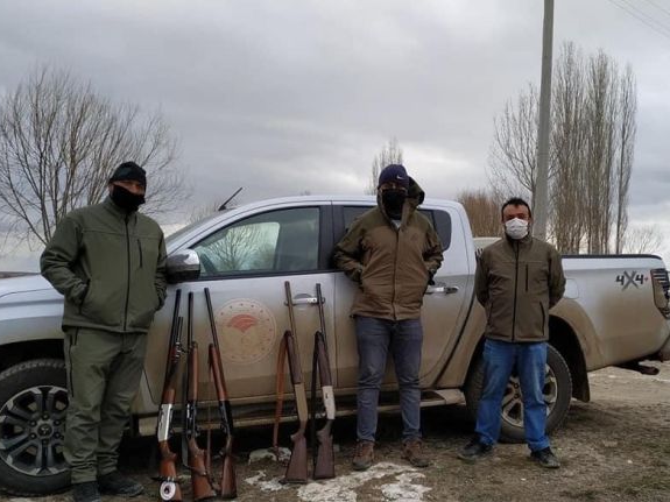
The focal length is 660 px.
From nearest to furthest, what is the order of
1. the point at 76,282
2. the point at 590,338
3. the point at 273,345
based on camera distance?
1. the point at 76,282
2. the point at 273,345
3. the point at 590,338

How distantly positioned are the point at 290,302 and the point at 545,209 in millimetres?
8330

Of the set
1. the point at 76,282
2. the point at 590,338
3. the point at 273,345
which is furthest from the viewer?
the point at 590,338

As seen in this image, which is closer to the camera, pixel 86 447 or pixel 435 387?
pixel 86 447

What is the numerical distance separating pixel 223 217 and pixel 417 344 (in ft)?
5.16

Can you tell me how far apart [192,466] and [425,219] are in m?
2.24

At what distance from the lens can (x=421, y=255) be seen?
4516mm

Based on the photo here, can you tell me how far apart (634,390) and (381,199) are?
199 inches

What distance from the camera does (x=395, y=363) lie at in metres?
4.53

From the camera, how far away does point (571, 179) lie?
20442 mm

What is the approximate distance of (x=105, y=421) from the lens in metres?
3.92

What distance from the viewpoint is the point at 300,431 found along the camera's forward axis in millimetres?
4096

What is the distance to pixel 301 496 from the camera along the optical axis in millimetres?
3874

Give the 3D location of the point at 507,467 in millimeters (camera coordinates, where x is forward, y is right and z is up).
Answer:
(4450, 1145, -1441)

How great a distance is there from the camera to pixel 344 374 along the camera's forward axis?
14.9ft

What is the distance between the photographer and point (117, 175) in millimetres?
3889

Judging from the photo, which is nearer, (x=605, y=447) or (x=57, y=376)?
(x=57, y=376)

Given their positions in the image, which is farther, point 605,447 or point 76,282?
point 605,447

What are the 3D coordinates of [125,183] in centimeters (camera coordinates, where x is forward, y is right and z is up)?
(388, -124, 40)

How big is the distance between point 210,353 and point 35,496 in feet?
4.35

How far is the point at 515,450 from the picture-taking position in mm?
4851

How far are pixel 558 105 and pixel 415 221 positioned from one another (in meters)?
17.8

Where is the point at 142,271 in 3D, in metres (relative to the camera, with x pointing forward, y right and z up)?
(3.87, -1.14, -0.12)
